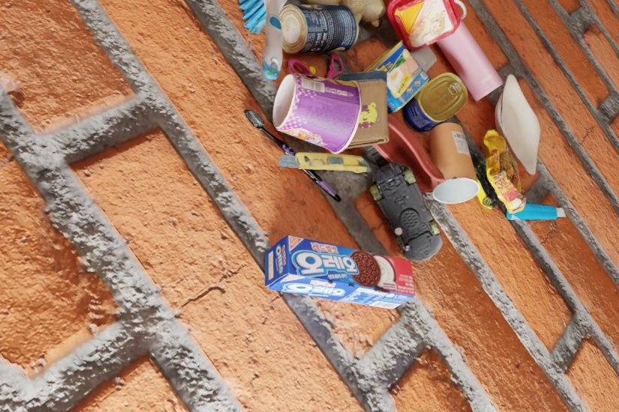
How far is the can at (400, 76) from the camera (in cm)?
115.2
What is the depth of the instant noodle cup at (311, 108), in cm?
98.5
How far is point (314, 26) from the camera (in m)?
1.039
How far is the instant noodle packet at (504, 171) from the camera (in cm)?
123.1
